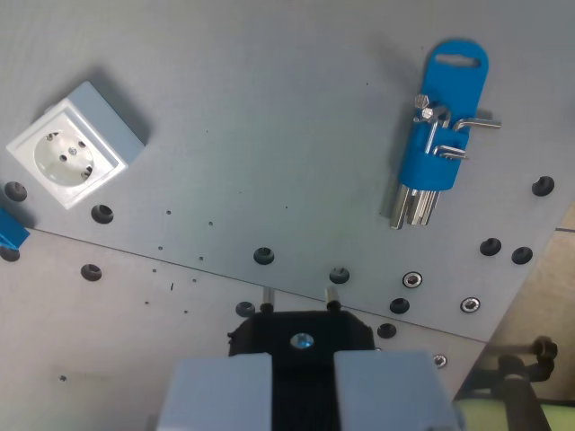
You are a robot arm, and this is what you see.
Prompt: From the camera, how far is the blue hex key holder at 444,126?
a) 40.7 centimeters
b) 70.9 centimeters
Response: a

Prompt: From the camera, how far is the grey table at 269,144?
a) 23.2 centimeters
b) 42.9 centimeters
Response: b

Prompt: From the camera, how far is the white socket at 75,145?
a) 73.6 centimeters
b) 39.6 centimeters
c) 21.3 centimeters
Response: b

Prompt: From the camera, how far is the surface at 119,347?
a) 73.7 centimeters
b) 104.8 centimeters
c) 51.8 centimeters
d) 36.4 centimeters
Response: c

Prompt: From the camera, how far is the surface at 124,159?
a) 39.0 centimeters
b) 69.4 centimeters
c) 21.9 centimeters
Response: a

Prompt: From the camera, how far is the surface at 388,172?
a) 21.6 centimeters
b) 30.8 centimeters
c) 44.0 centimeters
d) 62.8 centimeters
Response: c

